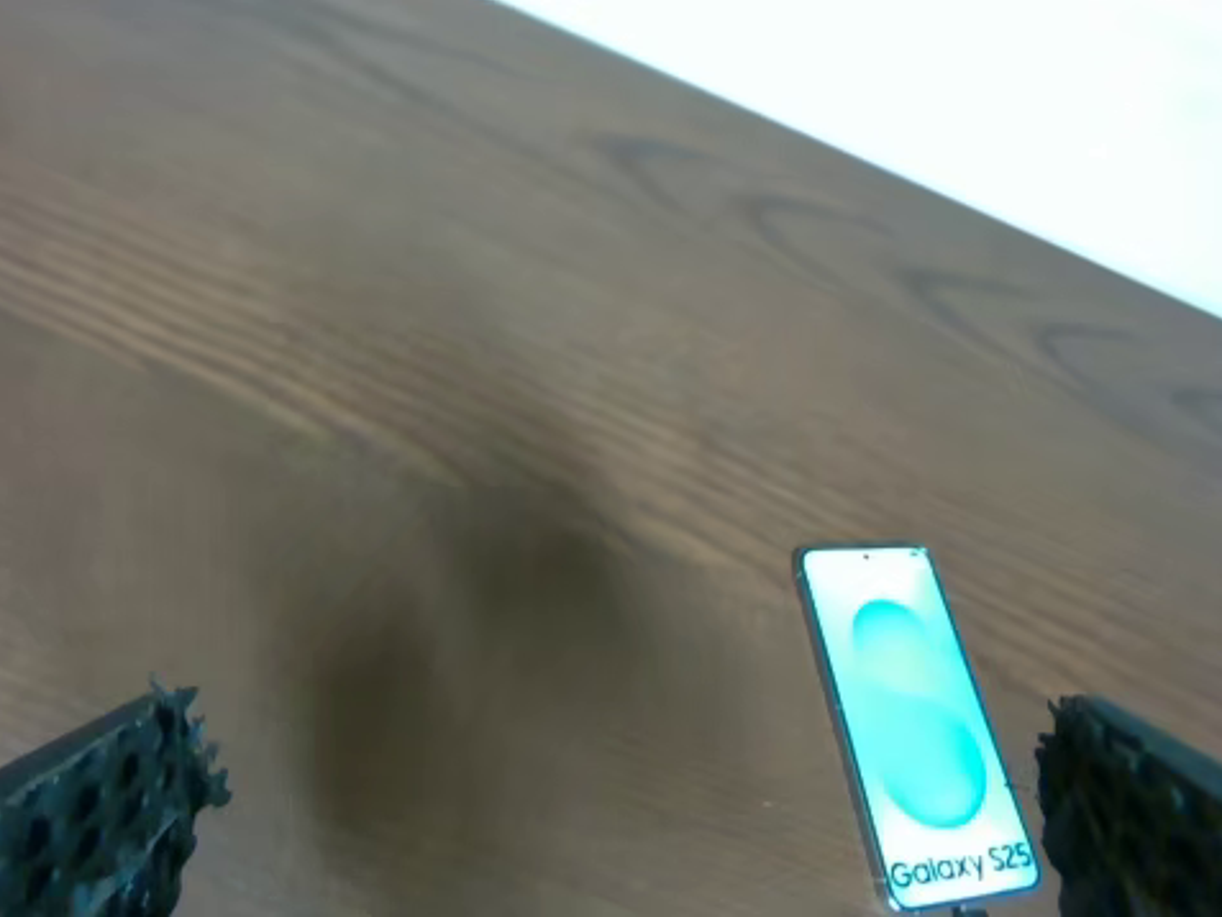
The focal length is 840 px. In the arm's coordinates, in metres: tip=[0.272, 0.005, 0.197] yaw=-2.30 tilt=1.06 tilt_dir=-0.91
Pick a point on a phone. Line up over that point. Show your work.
Phone: at (941, 818)
Going straight down, the gripper lands at: (401, 902)
Error right in the picture: about 0.199 m
Error up in the picture: about 0.033 m
Picture right, in the arm's axes = (cos(yaw), sin(yaw)) = (cos(-2.30), sin(-2.30)) = (-0.666, -0.746)
Picture up, in the arm's axes = (-sin(yaw), cos(yaw)) = (0.746, -0.666)
Move = error right * picture right + error up * picture up = 0.199 * (-0.666, -0.746) + 0.033 * (0.746, -0.666) = (-0.108, -0.170) m
New position = tip + move = (0.272, 0.005) + (-0.108, -0.170) = (0.164, -0.165) m
Length of the move = sqrt((-0.108)^2 + (-0.170)^2) = 0.201 m
Lined up already (within 0.02 m)? 0.201 >= 0.02, so no
